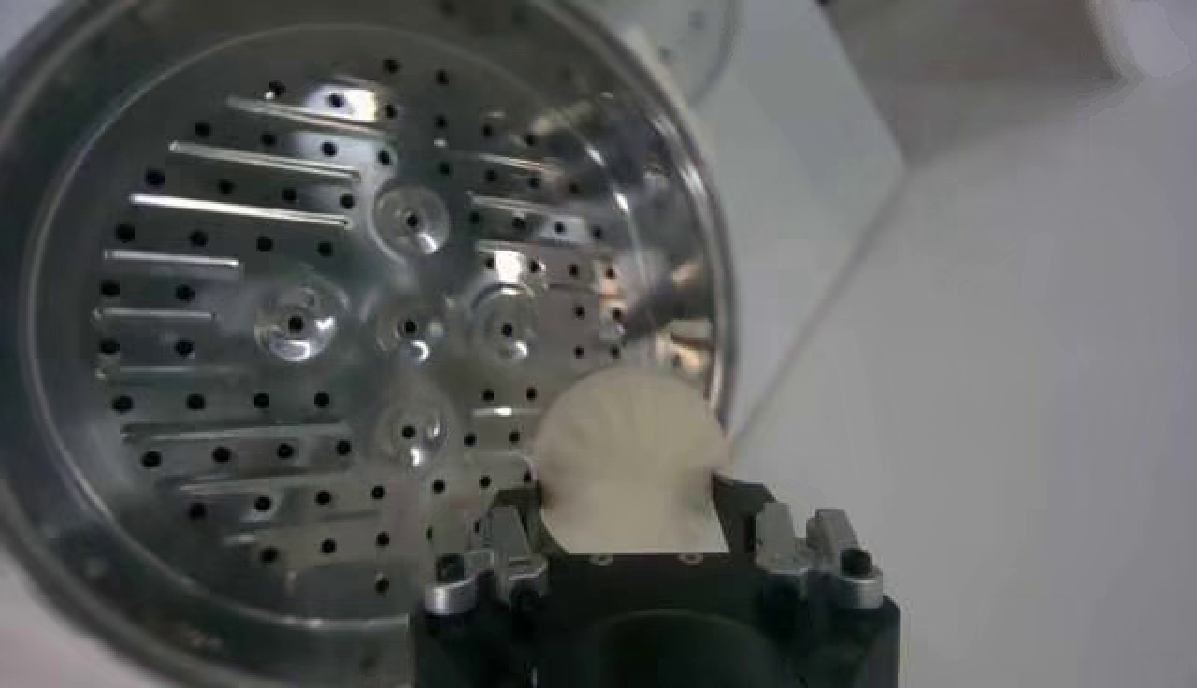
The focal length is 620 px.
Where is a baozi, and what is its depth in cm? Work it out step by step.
Position in the image: (627, 462)
Endpoints: (535, 458), (726, 458)
Span in the image = 726 - 535 = 191 px
Physical span ≈ 7.4 cm
Depth = focal length * physical span / span in the image = 620 * 7.4 / 191 = 24.0 cm
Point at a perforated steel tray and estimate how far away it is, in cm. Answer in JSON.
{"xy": [335, 318], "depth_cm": 28.3}
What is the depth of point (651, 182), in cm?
32.9
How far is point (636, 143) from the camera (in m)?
0.32
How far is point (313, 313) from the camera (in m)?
0.28
